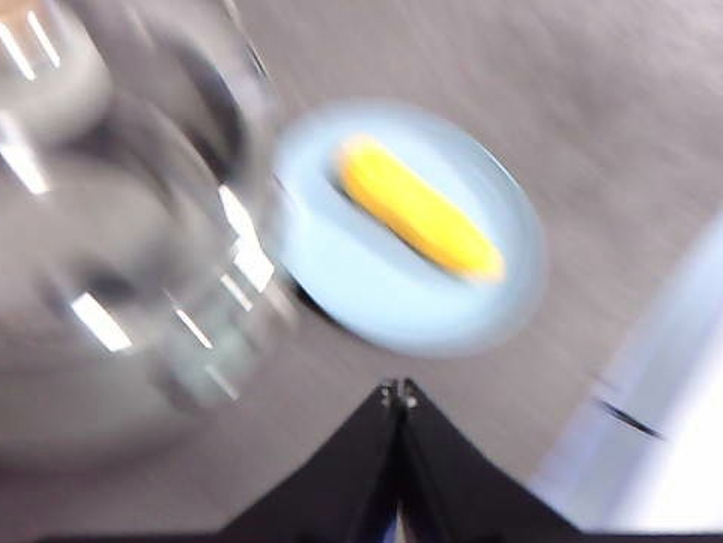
Could you estimate how much farther the corn located at (x=417, y=211) is from the camera than the spot at pixel (x=193, y=494)? Not visible? Then just say "n/a". 9.2cm
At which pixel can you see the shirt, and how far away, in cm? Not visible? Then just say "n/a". n/a
The spot at pixel (x=32, y=98) is how far from the camera? 30.4cm
Find the plate and give the pixel. Not visible? Then just say "n/a". (x=341, y=279)
